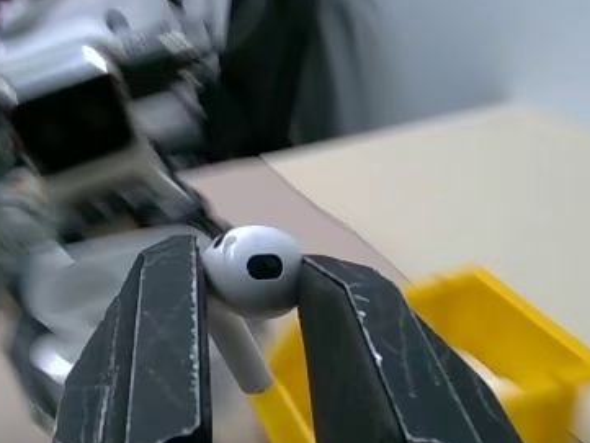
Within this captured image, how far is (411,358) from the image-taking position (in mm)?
70

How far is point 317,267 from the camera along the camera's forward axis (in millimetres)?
93

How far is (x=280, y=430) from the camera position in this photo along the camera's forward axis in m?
0.384

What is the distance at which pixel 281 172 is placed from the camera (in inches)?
32.36

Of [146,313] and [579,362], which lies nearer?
[146,313]

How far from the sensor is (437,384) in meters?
0.068

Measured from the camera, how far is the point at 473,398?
6.8cm

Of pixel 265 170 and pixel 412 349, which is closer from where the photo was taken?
pixel 412 349

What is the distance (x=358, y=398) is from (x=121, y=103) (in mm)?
174

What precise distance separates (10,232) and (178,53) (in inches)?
5.10

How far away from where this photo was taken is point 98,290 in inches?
8.85

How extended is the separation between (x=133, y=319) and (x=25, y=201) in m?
0.250

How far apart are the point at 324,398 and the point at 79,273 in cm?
16.8

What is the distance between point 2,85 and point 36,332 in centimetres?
9.0

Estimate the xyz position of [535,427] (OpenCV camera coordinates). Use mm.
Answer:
(127, 110, 363)

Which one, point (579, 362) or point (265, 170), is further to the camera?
point (265, 170)

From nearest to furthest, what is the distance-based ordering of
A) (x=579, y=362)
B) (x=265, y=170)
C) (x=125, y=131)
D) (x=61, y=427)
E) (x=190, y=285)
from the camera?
(x=61, y=427) → (x=190, y=285) → (x=125, y=131) → (x=579, y=362) → (x=265, y=170)

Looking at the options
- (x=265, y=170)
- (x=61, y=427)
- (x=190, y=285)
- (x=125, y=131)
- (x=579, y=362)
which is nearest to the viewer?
(x=61, y=427)

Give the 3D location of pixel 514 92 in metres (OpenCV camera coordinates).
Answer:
(0.300, -0.179, 0.941)

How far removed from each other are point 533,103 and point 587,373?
0.621m

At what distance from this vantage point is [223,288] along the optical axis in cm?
9.9

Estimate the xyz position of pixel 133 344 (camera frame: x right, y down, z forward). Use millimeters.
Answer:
(-17, 13, 67)

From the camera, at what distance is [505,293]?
16.93 inches
